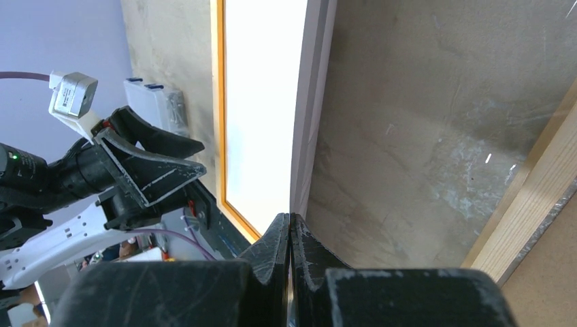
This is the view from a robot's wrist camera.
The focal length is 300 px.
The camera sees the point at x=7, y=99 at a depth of 0.588 meters.
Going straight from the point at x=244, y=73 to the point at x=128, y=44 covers 0.494 meters.
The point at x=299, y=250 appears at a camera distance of 0.092 meters.
